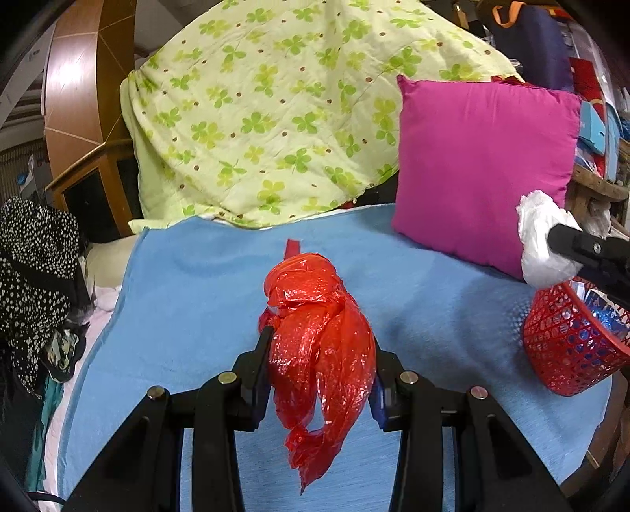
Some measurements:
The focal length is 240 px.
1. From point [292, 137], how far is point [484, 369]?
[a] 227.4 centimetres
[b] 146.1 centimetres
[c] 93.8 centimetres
c
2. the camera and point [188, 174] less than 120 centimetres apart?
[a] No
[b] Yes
b
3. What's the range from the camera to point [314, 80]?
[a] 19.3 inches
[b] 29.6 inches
b
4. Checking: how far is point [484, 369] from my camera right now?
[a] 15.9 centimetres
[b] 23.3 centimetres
b
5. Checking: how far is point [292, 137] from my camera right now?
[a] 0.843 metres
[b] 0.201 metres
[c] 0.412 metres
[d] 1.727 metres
a
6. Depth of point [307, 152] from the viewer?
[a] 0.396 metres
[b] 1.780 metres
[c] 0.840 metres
c
